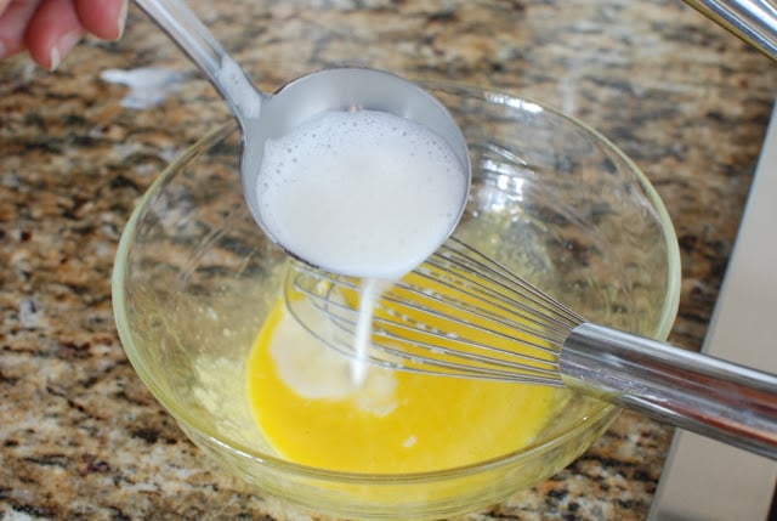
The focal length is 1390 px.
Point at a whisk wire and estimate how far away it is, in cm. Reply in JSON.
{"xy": [444, 320], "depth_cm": 62.0}
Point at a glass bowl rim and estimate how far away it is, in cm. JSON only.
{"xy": [427, 475], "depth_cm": 48.6}
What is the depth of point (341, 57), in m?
0.787
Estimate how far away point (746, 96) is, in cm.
75.3
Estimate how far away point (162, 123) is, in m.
0.736
